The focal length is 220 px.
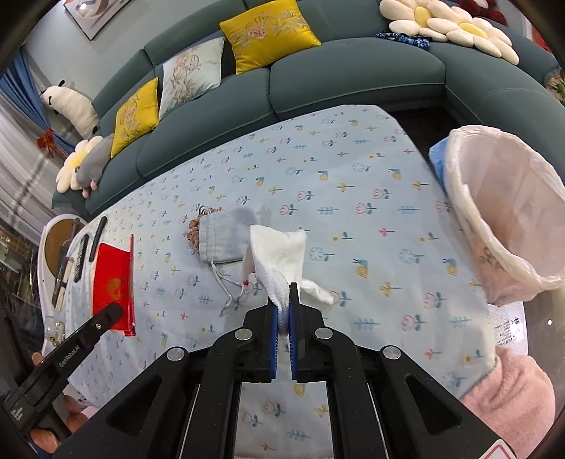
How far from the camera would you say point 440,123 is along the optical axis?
0.768 m

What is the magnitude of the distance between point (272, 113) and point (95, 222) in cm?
75.0

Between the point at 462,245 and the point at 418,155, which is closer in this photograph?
the point at 462,245

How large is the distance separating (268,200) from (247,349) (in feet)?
0.807

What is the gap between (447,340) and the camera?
0.469 ft

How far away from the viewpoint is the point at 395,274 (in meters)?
0.194

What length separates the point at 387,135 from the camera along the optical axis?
11.09 inches

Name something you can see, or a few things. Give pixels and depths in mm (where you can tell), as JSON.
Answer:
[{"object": "pale plastic bag", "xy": [509, 212]}, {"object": "white glove", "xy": [279, 258]}, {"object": "grey drawstring pouch", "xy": [226, 237], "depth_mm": 276}]

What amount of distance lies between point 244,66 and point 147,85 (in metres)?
0.680

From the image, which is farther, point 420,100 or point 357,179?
point 420,100

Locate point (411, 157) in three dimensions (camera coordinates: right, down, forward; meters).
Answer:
(0.174, -0.109, 0.248)

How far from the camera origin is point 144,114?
0.912m

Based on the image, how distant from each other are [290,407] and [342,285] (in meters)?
0.135

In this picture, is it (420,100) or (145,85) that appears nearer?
(420,100)

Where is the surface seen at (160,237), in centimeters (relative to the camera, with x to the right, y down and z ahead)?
(-22.5, -0.1, 35.6)

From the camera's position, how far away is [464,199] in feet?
0.539

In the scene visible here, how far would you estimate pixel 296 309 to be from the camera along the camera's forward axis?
9.1 cm

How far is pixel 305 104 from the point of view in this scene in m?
0.640
